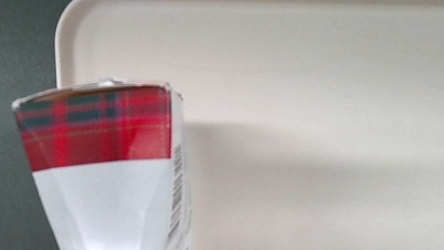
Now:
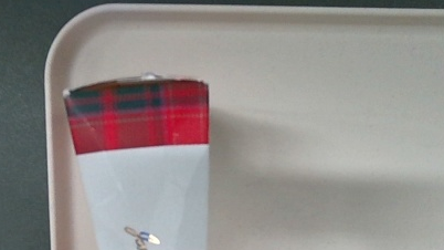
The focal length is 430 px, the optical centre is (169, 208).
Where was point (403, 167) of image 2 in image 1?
[333, 115]
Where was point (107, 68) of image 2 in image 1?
[103, 36]
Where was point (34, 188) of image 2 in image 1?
hidden
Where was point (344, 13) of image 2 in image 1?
out of view
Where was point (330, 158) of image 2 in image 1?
[277, 108]
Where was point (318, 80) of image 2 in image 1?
[267, 46]
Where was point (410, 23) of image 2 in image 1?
[337, 2]
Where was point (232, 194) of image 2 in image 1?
[202, 136]
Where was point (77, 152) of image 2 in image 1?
moved
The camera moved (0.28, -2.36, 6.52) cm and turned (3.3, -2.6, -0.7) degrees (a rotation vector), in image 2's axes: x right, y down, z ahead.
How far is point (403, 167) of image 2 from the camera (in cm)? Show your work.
Match in image 1: (333, 115)
Lens distortion: small
Without the rotation = (333, 115) rotated by (-3.3, 2.6, 0.7) degrees = (355, 141)
Shift in x = 355 - 403 = -48 px
Pixels from centre = 355 - 169 = 186 px
Depth = (focal length * move right - pixels from centre * move ahead) / shift = (430 * 0.28 - 186 * 6.52) / (-48) = (120.4 - 1212.72) / (-48) = -1092.32 / (-48) = 22.8 cm
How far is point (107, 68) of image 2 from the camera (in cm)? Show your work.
Match in image 1: (103, 36)
Lens distortion: small
Without the rotation = (103, 36) rotated by (-3.3, 2.6, 0.7) degrees = (126, 64)
Shift in x = 126 - 107 = 19 px
Pixels from centre = 126 - 169 = -43 px
Depth = (focal length * move right - pixels from centre * move ahead) / shift = (430 * 0.28 - (-43) * 6.52) / 19 = (120.4 - (-280.36)) / 19 = 400.76 / 19 = 21.1 cm
